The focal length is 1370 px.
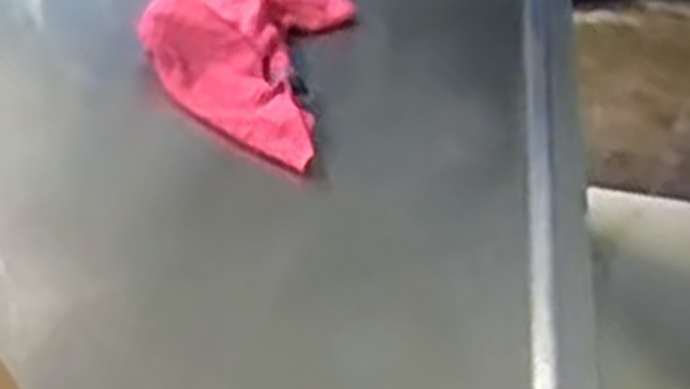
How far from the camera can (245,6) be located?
3.446 feet

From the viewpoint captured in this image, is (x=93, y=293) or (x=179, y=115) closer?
(x=93, y=293)

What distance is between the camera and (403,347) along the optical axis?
2.582 feet

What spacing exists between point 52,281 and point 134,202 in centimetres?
9.2

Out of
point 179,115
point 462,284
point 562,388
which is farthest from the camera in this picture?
point 179,115

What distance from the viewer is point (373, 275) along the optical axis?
0.843m

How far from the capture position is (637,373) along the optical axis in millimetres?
1993

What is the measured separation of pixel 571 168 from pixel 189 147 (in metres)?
0.262

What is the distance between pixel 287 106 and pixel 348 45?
111 mm

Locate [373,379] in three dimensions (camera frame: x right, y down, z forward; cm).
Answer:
(1.6, 10.3, 76.8)

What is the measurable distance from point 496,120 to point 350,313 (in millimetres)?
237

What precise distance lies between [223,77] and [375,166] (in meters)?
0.133

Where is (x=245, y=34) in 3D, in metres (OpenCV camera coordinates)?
(-0.074, -0.117, 1.006)

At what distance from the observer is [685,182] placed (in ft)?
8.215

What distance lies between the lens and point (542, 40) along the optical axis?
3.562 feet

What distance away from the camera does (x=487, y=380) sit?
2.550ft

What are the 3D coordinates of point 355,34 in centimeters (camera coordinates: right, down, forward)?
(0.8, -12.3, 106.2)

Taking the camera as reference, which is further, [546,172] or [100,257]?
[546,172]

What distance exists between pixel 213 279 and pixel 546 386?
0.200 meters

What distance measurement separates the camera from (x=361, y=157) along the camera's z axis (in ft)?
3.043

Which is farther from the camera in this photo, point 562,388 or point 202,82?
point 202,82

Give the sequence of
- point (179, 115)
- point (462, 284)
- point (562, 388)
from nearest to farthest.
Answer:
point (562, 388), point (462, 284), point (179, 115)

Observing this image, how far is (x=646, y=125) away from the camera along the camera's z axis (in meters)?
2.796
